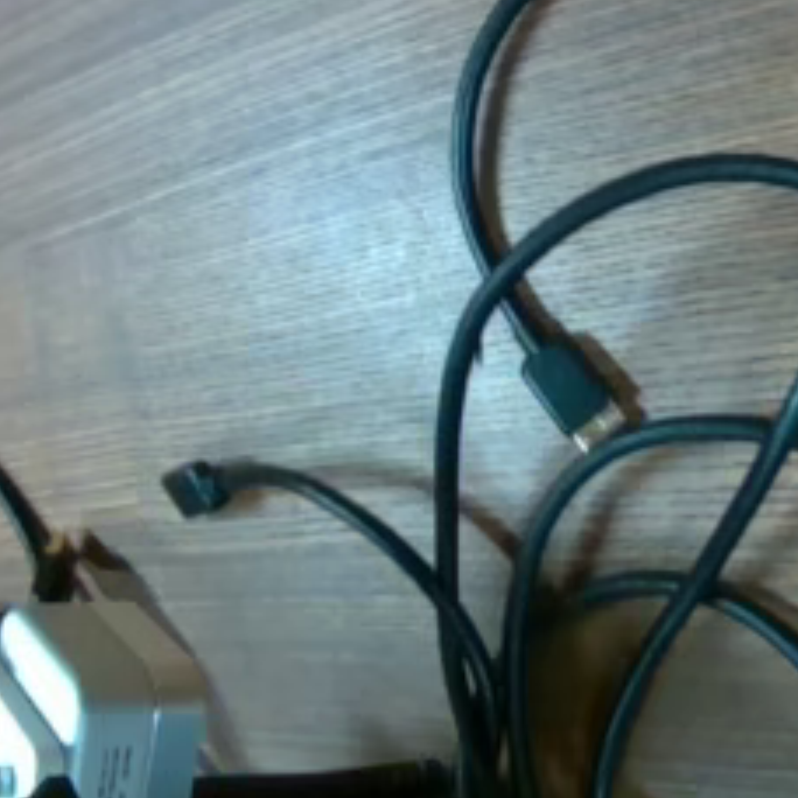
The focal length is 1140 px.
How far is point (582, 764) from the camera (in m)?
0.278
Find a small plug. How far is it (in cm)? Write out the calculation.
Position in the image: (565, 379)
Edge pixels: (541, 347), (604, 435)
Span in pixels = sqrt((604 - 541)^2 + (435 - 347)^2) = 108 px
Actual span: about 2.5 cm
Depth = focal length * actual span / span in pixels = 1140 * 2.5 / 108 = 26.4 cm
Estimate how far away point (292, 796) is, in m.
0.261
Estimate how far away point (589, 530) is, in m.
0.272
